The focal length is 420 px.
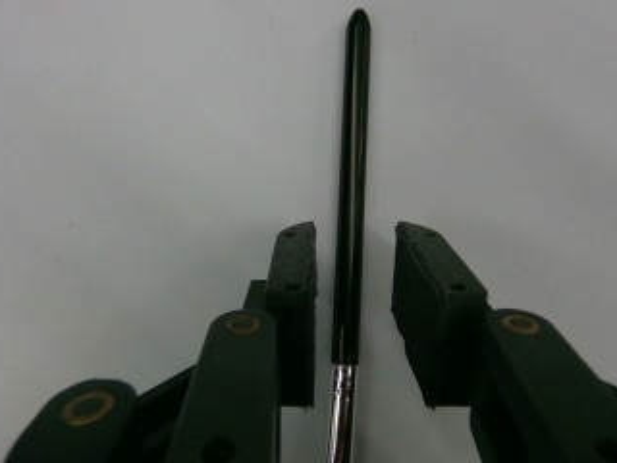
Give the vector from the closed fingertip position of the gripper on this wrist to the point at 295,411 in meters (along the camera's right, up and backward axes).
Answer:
(-0.015, -0.043, -0.002)

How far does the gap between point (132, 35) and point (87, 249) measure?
0.212ft

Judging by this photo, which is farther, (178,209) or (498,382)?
(178,209)

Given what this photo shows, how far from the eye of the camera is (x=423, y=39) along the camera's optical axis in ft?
0.418

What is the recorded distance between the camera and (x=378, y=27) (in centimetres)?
12.8

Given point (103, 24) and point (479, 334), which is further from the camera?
point (103, 24)

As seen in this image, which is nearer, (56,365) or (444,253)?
(444,253)

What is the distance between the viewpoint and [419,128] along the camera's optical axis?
12.4cm

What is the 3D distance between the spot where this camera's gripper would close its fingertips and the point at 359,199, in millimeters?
17

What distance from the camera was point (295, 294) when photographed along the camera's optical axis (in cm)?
7.1

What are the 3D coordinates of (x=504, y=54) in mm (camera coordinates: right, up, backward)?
(61, 55, -128)

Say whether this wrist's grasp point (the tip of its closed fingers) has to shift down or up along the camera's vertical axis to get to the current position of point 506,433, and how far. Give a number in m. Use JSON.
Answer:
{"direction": "down", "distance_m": 0.024}

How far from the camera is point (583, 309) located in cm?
12.0

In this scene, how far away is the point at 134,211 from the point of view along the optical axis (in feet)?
0.394

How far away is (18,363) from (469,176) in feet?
0.449

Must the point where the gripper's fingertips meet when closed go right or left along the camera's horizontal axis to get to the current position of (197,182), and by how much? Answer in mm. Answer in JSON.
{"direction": "left", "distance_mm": 44}

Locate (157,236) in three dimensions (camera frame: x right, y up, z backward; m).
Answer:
(-0.043, -0.001, -0.119)

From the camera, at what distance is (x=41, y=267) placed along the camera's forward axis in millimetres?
118

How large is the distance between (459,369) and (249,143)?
8.3cm

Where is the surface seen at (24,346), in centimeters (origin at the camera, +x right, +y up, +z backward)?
(-7.7, -3.1, -11.5)

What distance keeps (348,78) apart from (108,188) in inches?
2.99

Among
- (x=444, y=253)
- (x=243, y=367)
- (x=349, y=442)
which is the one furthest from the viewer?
(x=349, y=442)

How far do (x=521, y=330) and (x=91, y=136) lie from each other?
12.0cm

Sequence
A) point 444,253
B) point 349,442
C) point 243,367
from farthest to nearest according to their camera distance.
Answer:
point 349,442
point 444,253
point 243,367

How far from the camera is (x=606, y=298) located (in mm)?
120

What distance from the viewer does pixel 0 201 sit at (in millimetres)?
119
